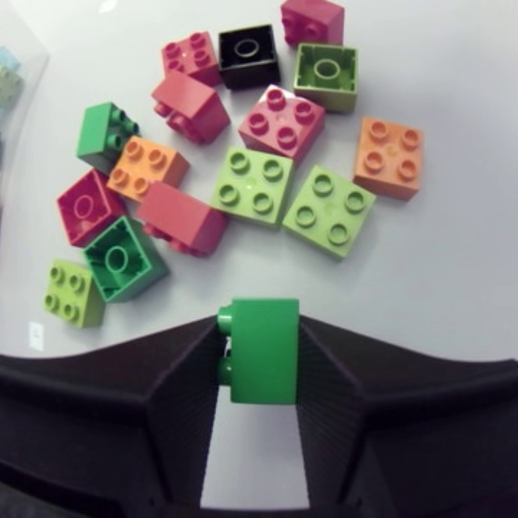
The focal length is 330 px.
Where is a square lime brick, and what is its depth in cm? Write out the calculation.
Location: (331, 206)
Edges: (296, 194), (360, 228)
Apparent span = sqrt((360 - 296)^2 + (228 - 194)^2) = 72 px
True span: about 3.1 cm
Distance = focal length * true span / apparent span = 330 * 3.1 / 72 = 14.2 cm
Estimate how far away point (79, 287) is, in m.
0.150
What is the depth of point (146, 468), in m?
0.036
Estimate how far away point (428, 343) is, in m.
0.138
